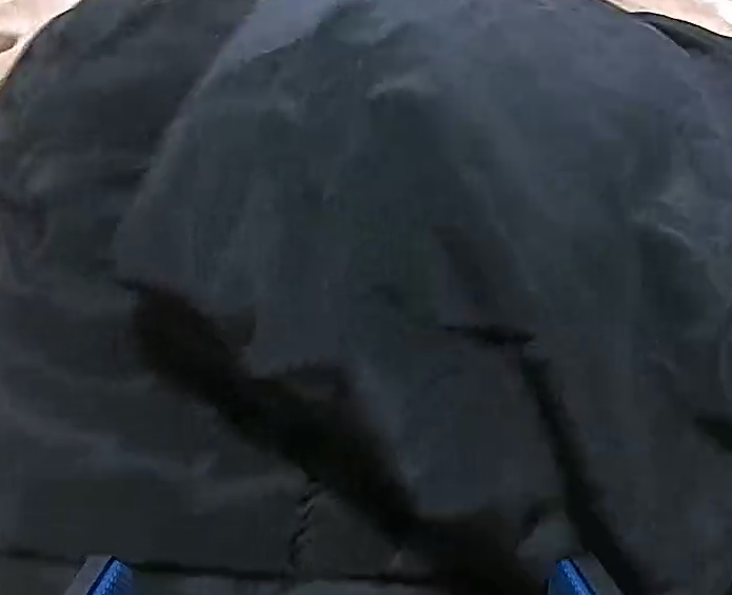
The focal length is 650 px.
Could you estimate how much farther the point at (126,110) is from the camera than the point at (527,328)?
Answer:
35 millimeters
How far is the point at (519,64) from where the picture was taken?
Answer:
141 millimeters
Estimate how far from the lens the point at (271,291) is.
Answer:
128 millimeters
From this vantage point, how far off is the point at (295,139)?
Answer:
133 millimeters
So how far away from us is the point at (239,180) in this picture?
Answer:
133 millimeters
